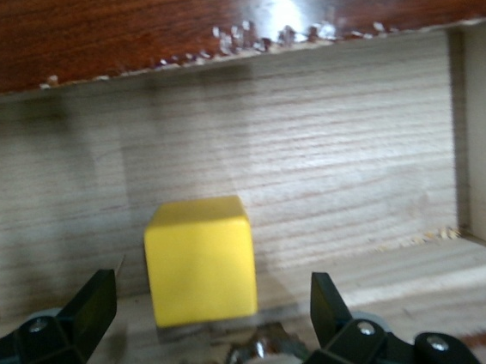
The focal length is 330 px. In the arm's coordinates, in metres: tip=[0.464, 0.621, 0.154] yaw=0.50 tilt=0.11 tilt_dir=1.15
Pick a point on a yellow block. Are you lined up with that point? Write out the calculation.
Yellow block: pixel (201, 259)
Spot straight below the gripper: (216, 280)
Offset right in the picture ~ -0.007 m
Offset up in the picture ~ 0.015 m
Picture right, in the arm's axes = (cos(yaw), sin(yaw)) = (cos(0.50), sin(0.50)) = (0.878, 0.479)
Picture up, in the arm's axes = (-sin(yaw), cos(yaw)) = (-0.479, 0.878)
Move = offset right * picture right + offset up * picture up = -0.007 * (0.878, 0.479) + 0.015 * (-0.479, 0.878) = (-0.013, 0.010) m
New position = tip + move = (0.464, 0.621) + (-0.013, 0.010) = (0.451, 0.631) m
Distance to move = sqrt((-0.013)**2 + 0.010**2) = 0.016 m
Lined up (within 0.02 m)? 0.016 < 0.02, so yes
